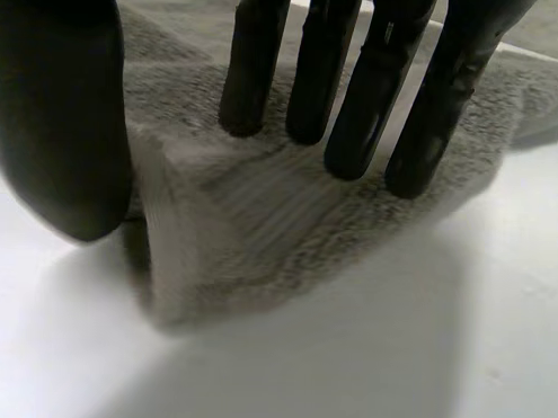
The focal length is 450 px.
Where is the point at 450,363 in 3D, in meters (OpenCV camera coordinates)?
(0.044, 0.040, 0.116)

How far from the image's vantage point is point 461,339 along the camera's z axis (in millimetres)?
123

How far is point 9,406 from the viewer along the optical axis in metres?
0.089

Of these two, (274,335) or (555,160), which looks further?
(555,160)

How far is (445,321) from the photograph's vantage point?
0.419 feet

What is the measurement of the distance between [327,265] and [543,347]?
65 millimetres

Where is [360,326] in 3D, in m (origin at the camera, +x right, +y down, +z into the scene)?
(0.022, 0.031, 0.120)

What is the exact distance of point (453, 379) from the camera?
113 millimetres

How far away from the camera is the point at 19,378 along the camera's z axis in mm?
94

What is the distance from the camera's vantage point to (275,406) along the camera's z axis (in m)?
0.099

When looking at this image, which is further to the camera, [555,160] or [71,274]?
[555,160]

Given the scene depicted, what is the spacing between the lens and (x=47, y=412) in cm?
9.0

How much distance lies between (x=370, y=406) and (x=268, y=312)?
33mm

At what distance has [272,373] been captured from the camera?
0.104 metres

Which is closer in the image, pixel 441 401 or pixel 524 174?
pixel 441 401

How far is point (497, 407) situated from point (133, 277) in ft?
0.320

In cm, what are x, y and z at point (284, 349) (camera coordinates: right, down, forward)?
(0.1, 3.5, 11.0)

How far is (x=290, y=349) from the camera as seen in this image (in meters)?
0.110

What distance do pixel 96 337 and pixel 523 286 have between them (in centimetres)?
13.0

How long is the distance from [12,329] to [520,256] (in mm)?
158
